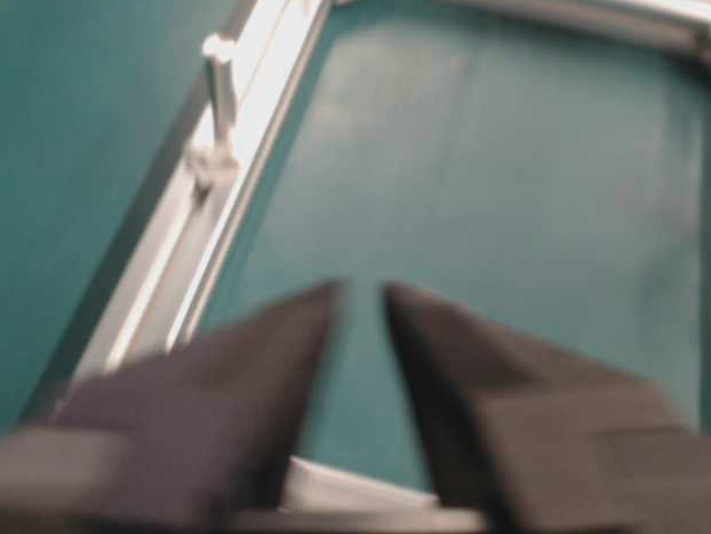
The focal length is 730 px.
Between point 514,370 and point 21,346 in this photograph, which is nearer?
point 514,370

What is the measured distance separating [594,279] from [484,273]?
0.052 m

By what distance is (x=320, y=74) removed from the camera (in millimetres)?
401

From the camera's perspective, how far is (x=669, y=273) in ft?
1.152

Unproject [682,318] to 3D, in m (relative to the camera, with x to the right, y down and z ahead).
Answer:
(0.151, 0.024, 0.339)

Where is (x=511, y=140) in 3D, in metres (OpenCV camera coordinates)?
(0.082, -0.066, 0.387)

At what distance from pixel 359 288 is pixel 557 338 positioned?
3.59 inches

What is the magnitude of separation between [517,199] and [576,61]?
11.3 centimetres

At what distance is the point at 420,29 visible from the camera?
16.81 inches

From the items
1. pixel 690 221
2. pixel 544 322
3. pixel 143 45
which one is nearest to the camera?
pixel 544 322

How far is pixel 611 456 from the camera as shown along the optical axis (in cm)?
7.0

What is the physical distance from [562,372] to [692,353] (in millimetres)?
275

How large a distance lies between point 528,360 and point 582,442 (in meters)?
0.021

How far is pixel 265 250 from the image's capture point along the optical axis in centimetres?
33.9

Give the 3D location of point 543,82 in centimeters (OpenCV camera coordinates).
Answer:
(10.6, -10.4, 41.2)

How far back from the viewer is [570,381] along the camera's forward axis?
83 millimetres

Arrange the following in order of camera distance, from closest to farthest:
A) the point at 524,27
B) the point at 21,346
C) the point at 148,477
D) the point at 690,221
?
1. the point at 148,477
2. the point at 21,346
3. the point at 690,221
4. the point at 524,27

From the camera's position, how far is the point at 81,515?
0.062 metres

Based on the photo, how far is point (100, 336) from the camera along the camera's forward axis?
0.931 ft

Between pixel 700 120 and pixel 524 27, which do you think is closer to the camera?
pixel 700 120

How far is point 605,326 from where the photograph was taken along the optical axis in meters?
0.333

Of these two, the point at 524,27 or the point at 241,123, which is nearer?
the point at 241,123

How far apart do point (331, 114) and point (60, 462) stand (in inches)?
13.13
